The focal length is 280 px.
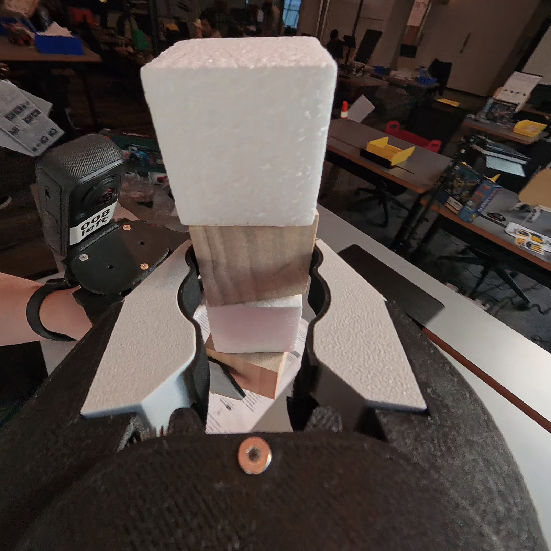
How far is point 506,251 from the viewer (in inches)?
62.64

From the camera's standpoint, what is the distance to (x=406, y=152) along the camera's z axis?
74.37 inches

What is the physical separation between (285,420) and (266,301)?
342 millimetres

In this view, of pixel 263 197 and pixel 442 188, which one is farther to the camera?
pixel 442 188

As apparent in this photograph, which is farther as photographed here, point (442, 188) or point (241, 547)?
point (442, 188)

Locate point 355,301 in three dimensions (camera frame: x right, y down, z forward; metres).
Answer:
(0.026, 0.008, 0.094)

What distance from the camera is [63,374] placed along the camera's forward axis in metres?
0.067

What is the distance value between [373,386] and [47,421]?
0.239 feet

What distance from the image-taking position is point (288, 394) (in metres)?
0.445

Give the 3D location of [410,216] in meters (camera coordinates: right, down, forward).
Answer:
(1.010, -0.453, 2.141)

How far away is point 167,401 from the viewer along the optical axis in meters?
0.066

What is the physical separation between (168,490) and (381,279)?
669 millimetres

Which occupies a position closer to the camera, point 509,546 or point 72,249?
point 509,546

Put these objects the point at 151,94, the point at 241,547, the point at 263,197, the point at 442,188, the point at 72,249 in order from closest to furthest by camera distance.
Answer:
the point at 241,547 → the point at 151,94 → the point at 263,197 → the point at 72,249 → the point at 442,188

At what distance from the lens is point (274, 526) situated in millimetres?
44

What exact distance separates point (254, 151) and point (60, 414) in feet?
0.265

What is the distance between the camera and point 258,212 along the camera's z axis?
95 mm

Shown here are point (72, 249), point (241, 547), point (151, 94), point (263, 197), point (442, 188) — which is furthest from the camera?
point (442, 188)

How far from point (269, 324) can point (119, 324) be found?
8.4 centimetres

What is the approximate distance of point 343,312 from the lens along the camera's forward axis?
8.9cm

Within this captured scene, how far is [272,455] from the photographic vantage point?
52 millimetres

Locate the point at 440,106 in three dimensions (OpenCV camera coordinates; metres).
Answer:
(1.420, -1.477, 2.428)

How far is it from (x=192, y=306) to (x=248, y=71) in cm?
7.9
